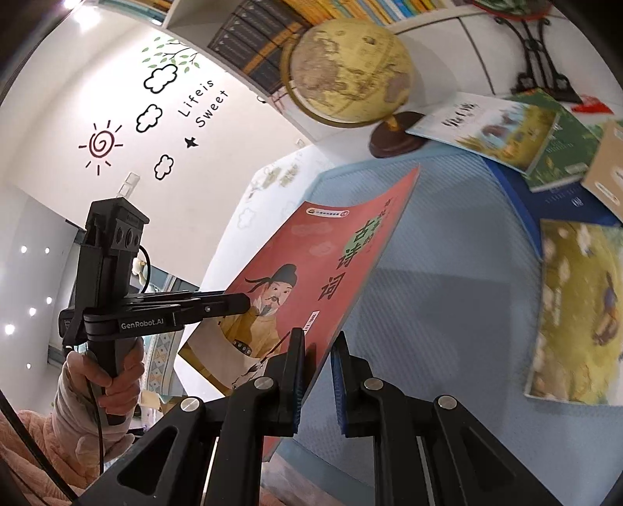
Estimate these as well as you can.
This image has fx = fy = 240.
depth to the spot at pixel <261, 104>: 1.558m.
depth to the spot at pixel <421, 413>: 0.063m.
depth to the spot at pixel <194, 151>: 1.322m.
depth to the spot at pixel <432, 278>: 0.232m.
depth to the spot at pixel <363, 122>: 0.330m.
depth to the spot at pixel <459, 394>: 0.164m.
